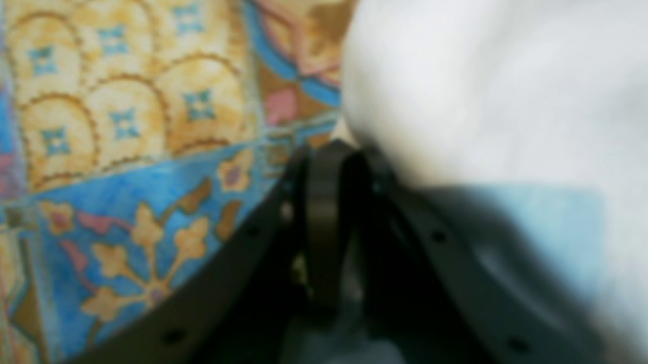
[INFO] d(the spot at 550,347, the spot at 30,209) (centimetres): 16.8
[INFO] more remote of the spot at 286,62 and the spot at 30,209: spot at 30,209
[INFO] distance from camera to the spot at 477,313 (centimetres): 6.1
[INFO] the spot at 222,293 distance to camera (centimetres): 6.7
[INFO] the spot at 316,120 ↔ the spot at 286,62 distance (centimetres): 1.9
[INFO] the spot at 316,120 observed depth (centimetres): 12.0
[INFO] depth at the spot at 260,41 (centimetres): 12.4
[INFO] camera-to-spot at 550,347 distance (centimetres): 5.4
